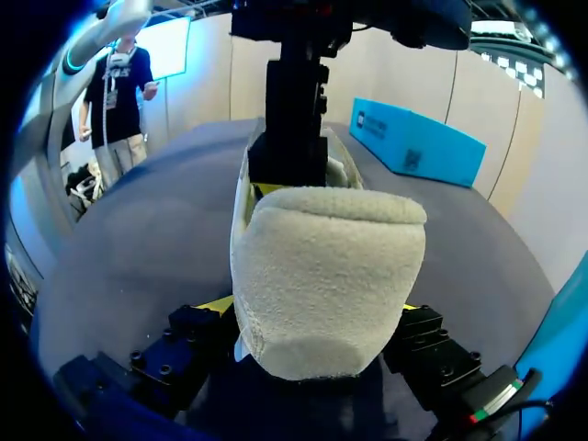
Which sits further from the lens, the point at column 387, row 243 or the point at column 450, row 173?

point at column 450, row 173

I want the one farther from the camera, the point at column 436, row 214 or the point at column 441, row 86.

point at column 441, row 86

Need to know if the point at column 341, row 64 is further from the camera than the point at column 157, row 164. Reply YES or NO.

YES

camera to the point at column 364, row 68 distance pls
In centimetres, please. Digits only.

122.6

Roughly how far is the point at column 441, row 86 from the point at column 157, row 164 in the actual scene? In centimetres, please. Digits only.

227.5

